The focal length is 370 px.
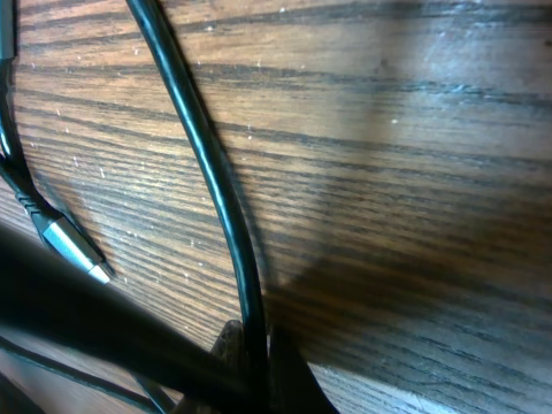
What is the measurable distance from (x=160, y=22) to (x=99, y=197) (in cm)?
6.4

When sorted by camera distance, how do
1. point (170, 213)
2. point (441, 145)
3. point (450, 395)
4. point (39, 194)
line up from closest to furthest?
point (441, 145)
point (450, 395)
point (170, 213)
point (39, 194)

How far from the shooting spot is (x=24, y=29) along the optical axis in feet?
0.32

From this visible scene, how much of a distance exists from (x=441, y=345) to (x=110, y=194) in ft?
0.31

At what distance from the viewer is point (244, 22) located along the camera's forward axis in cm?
6.3

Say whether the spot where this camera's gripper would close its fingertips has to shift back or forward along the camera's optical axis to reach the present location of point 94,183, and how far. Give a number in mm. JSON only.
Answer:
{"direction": "forward", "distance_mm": 17}

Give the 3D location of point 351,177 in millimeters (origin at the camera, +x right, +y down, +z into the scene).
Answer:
(13, -5, 65)

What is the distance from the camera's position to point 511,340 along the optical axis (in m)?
0.06

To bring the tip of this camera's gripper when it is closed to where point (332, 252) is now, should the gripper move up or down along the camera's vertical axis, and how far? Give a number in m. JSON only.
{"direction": "up", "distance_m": 0.025}

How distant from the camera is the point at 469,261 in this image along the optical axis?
0.06 m

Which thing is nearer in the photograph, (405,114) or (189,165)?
(405,114)

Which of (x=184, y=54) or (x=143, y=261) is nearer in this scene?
(x=184, y=54)

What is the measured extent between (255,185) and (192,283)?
45 mm

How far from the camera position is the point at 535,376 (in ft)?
0.21

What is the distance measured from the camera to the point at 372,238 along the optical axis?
6.9 cm

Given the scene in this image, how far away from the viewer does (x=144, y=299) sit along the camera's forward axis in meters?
0.13

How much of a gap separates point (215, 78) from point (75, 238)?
8.9 centimetres

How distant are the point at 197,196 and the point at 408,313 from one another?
0.05 meters

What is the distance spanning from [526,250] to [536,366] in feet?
0.07

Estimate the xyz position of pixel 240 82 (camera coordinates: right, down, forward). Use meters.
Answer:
(-0.007, -0.023, 0.068)

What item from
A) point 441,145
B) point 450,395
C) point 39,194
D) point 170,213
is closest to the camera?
point 441,145

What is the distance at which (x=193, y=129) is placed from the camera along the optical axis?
2.97 inches

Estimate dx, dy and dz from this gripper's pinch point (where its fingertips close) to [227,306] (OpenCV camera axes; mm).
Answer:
(-11, -7, 9)

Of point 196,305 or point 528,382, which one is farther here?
point 196,305

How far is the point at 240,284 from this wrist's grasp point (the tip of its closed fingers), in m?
0.02

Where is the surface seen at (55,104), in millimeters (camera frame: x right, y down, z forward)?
(-63, -29, 104)

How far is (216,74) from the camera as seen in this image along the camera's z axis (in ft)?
0.23
